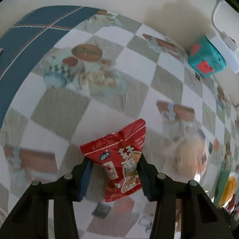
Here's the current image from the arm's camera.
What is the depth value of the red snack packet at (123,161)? 3.9 inches
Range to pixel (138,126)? 4.5 inches
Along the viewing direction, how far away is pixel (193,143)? 4.8 inches
